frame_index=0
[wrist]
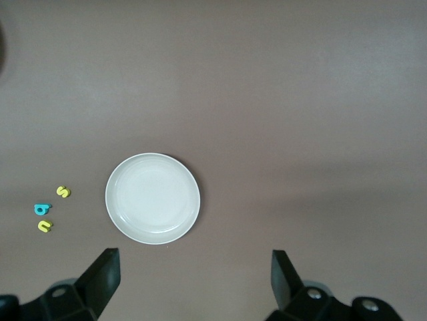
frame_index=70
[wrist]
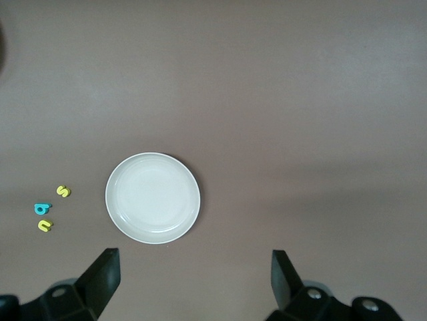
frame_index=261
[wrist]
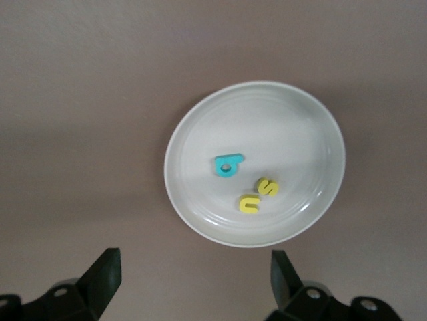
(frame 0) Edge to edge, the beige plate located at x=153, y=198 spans two hundred millimetres.
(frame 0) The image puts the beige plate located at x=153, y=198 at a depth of five hundred fifty-seven millimetres.
